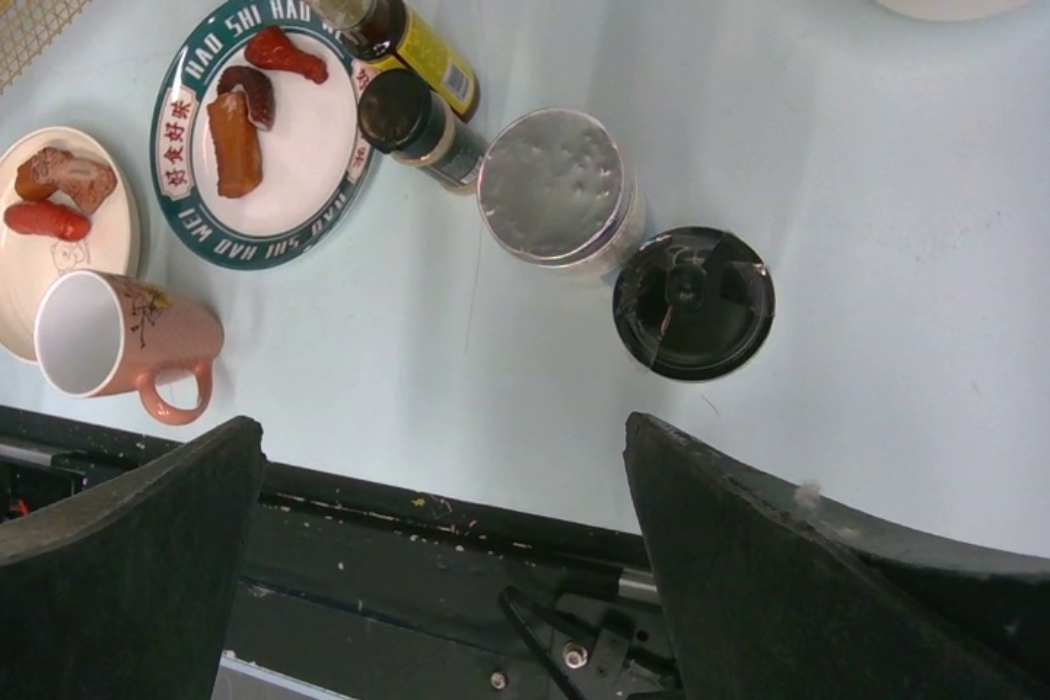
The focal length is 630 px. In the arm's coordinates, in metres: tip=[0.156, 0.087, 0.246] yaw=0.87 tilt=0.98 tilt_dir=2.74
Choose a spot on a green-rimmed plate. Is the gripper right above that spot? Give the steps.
Green-rimmed plate: pixel (251, 232)
Going straight down, the gripper lands at: (607, 395)
Gap right in the picture ≈ -0.251 m
Gap up in the picture ≈ 0.116 m
Picture right, in the arm's axes = (cos(yaw), sin(yaw)) = (cos(0.87), sin(0.87)) = (0.645, 0.764)
Picture up, in the arm's axes = (-sin(yaw), cos(yaw)) = (-0.764, 0.645)
Move = gap right × picture right + gap up × picture up = -0.251 × (0.645, 0.764) + 0.116 × (-0.764, 0.645) = (-0.251, -0.117) m
New position = tip + move = (0.156, 0.087) + (-0.251, -0.117) = (-0.095, -0.030) m
Length of the move = √((-0.251)² + (-0.117)²) = 0.277 m
Lined up (within 0.02 m)? 0.277 ≥ 0.02, so no
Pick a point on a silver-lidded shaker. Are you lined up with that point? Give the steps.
Silver-lidded shaker: pixel (560, 200)
Going straight down, the gripper lands at: (607, 395)
Gap right in the picture ≈ 0.009 m, after correcting for the viewing angle (in raw pixels, the point is left of the landing spot)
Gap up in the picture ≈ 0.075 m
Picture right, in the arm's axes = (cos(yaw), sin(yaw)) = (cos(0.87), sin(0.87)) = (0.645, 0.764)
Picture up, in the arm's axes = (-sin(yaw), cos(yaw)) = (-0.764, 0.645)
Move = gap right × picture right + gap up × picture up = 0.009 × (0.645, 0.764) + 0.075 × (-0.764, 0.645) = (-0.051, 0.055) m
New position = tip + move = (0.156, 0.087) + (-0.051, 0.055) = (0.105, 0.142) m
Length of the move = √((-0.051)² + 0.055²) = 0.075 m
Lined up (within 0.02 m)? 0.075 ≥ 0.02, so no
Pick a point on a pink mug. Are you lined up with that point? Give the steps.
Pink mug: pixel (123, 331)
Going straight down, the gripper lands at: (607, 395)
Gap right in the picture ≈ -0.270 m
Gap up in the picture ≈ 0.038 m
Picture right, in the arm's axes = (cos(yaw), sin(yaw)) = (cos(0.87), sin(0.87)) = (0.645, 0.764)
Picture up, in the arm's axes = (-sin(yaw), cos(yaw)) = (-0.764, 0.645)
Move = gap right × picture right + gap up × picture up = -0.270 × (0.645, 0.764) + 0.038 × (-0.764, 0.645) = (-0.203, -0.182) m
New position = tip + move = (0.156, 0.087) + (-0.203, -0.182) = (-0.047, -0.095) m
Length of the move = √((-0.203)² + (-0.182)²) = 0.273 m
Lined up (within 0.02 m)? 0.273 ≥ 0.02, so no
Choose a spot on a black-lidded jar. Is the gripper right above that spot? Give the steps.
Black-lidded jar: pixel (410, 124)
Going straight down, the gripper lands at: (607, 395)
Gap right in the picture ≈ -0.074 m
Gap up in the picture ≈ 0.133 m
Picture right, in the arm's axes = (cos(yaw), sin(yaw)) = (cos(0.87), sin(0.87)) = (0.645, 0.764)
Picture up, in the arm's axes = (-sin(yaw), cos(yaw)) = (-0.764, 0.645)
Move = gap right × picture right + gap up × picture up = -0.074 × (0.645, 0.764) + 0.133 × (-0.764, 0.645) = (-0.149, 0.029) m
New position = tip + move = (0.156, 0.087) + (-0.149, 0.029) = (0.007, 0.116) m
Length of the move = √((-0.149)² + 0.029²) = 0.152 m
Lined up (within 0.02 m)? 0.152 ≥ 0.02, so no
